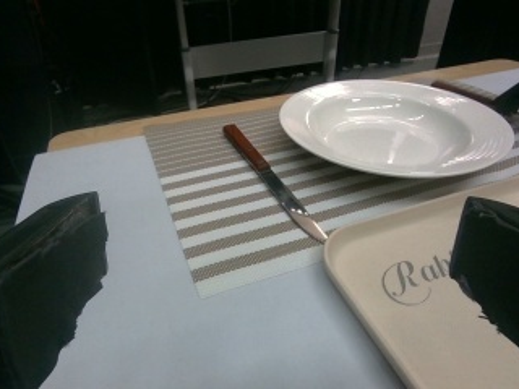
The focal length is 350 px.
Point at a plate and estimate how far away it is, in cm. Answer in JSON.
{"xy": [396, 128], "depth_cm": 38.4}
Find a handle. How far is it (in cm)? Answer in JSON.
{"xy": [234, 133], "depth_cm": 38.3}
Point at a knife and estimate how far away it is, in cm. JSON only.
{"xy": [289, 201], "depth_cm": 29.6}
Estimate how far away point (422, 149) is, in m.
0.347
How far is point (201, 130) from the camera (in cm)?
41.6
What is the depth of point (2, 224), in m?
1.271
